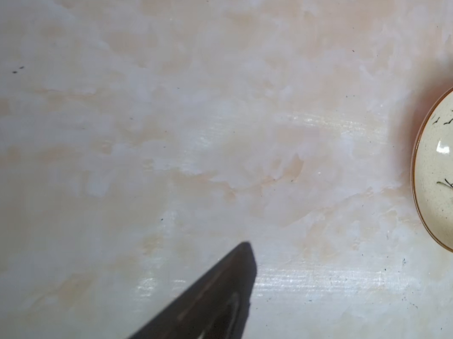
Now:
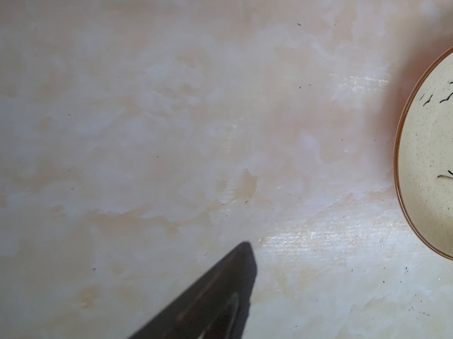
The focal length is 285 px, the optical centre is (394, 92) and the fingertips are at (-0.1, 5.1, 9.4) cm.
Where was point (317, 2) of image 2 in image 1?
[368, 38]
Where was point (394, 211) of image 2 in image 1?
[401, 207]
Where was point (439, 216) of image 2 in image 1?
[436, 214]
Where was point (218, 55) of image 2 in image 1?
[294, 62]
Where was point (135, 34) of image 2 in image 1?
[241, 38]
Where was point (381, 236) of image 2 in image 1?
[388, 227]
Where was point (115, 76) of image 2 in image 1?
[219, 65]
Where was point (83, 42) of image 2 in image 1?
[203, 36]
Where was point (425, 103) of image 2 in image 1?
[433, 122]
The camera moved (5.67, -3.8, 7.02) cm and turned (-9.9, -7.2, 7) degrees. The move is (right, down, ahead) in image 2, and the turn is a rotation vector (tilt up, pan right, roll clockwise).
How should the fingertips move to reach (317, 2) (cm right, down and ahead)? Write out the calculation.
In image 1: (368, 38)
Lens distortion: small
Without the rotation = (368, 38) rotated by (9.9, 7.2, -7) degrees = (394, -13)
Parallax in x = 394 - 317 = 77 px
Pixels from centre = 394 - 394 = 0 px
Depth = (focal length · move right - pixels from centre · move ahead) / parallax = (285 · 5.67 - 0 · 7.02) / 77 = (1615.95 - 0) / 77 = 1615.95 / 77 = 21.0 cm
Right of the camera ≈ -5.7 cm
Down from the camera ≈ -6.2 cm
Offset = (right, down, depth) - fingertips = (-5.7, -6.2, 21.0) - (-0.1, 5.1, 9.4) = (-5.6, -11.3, 11.6) cm
If I closed now, would that point be between the fingertips? no
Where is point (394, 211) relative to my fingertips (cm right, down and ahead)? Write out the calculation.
In image 1: (401, 207)
Lens distortion: small
Without the rotation = (401, 207) rotated by (9.9, 7.2, -7) degrees = (446, 150)
Parallax in y = 150 - 211 = -61 px
Pixels from centre = 150 - 92 = 58 px
Depth = (focal length · move down - pixels from centre · move ahead) / parallax = (285 · (-3.8) - 58 · 7.02) / (-61) = (-1083 - 407.16) / (-61) = -1490.16 / (-61) = 24.4 cm
Right of the camera ≈ 0.0 cm
Down from the camera ≈ 9.5 cm
Offset = (right, down, depth) - fingertips = (0.0, 9.5, 24.4) - (-0.1, 5.1, 9.4) = (0.1, 4.4, 15.0) cm
If I closed now, would that point be between the fingertips? no
